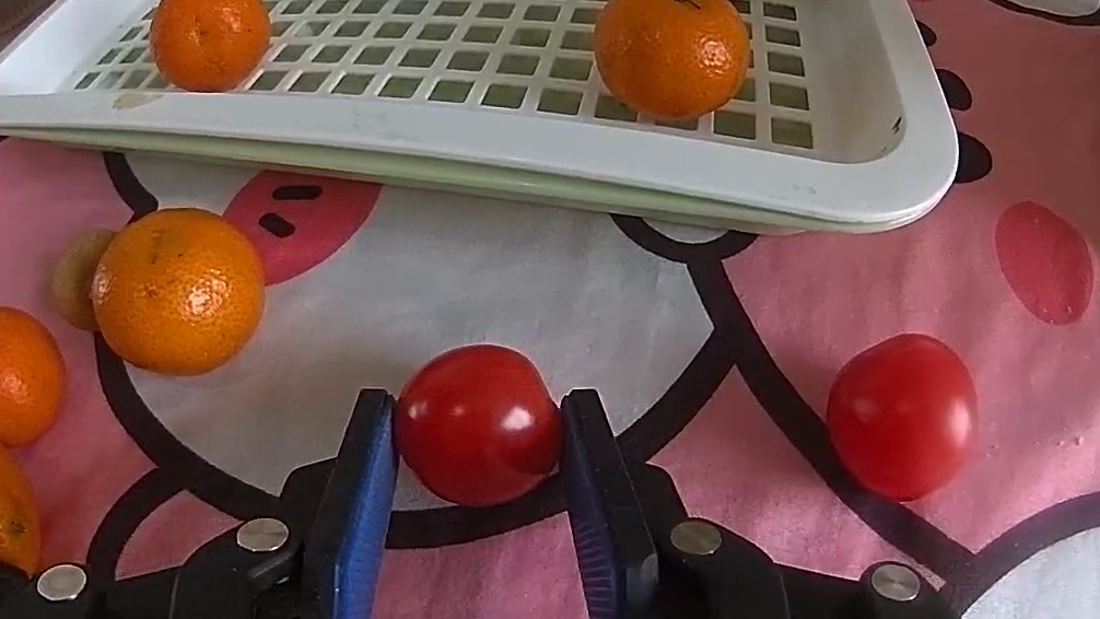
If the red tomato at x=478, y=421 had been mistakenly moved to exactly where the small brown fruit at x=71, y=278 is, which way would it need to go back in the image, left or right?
Right.
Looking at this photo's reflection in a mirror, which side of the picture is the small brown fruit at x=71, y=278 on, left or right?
Right.
